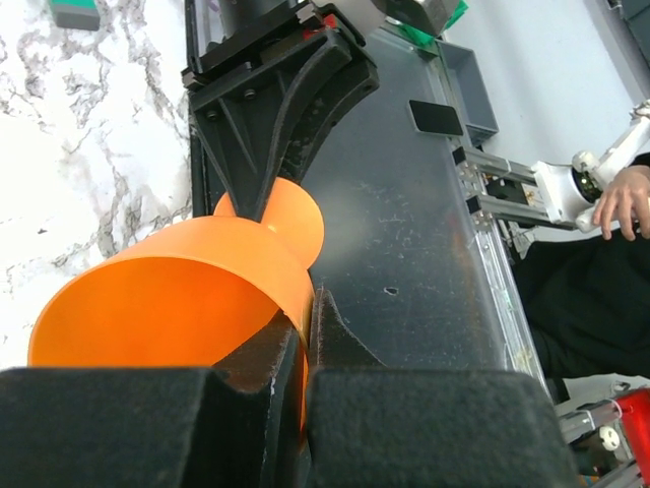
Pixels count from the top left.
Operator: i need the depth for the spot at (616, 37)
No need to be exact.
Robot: 78 in.
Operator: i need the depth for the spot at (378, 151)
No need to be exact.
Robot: 27 in.
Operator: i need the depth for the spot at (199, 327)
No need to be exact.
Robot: 7 in.
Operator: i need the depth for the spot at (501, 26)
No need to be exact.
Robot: 96 in.
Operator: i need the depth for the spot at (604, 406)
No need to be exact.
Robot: 32 in.
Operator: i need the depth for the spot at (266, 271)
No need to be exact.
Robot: 5 in.
